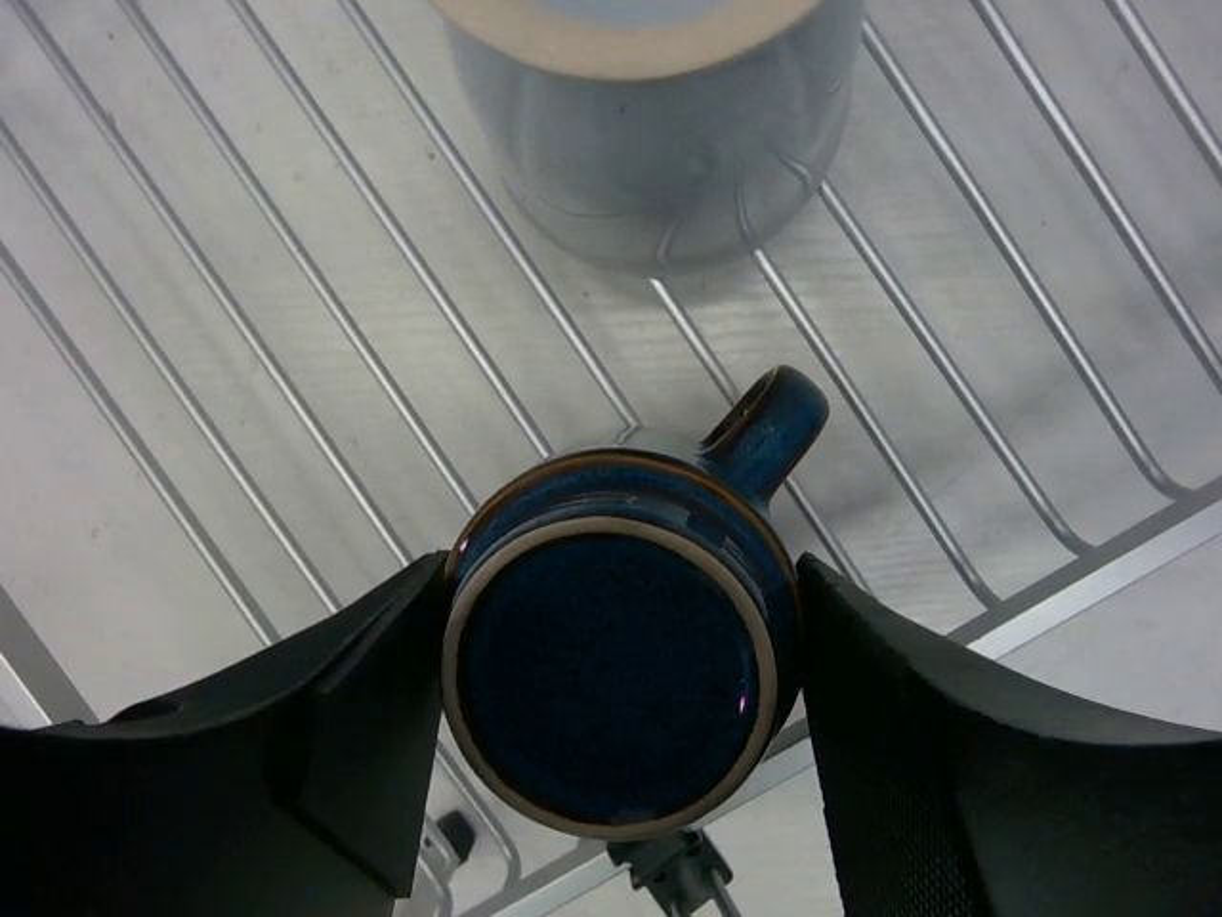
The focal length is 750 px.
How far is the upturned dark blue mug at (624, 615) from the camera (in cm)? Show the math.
Real size ≈ 6.3 cm
Edges: (601, 837), (642, 445)
Apparent size = √((642 - 601)² + (837 - 445)²) = 394 px
Distance = focal length × real size / apparent size = 750 × 6.3 / 394 = 12.0 cm
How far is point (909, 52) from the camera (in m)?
0.212
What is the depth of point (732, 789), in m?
0.116
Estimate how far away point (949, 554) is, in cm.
22.6
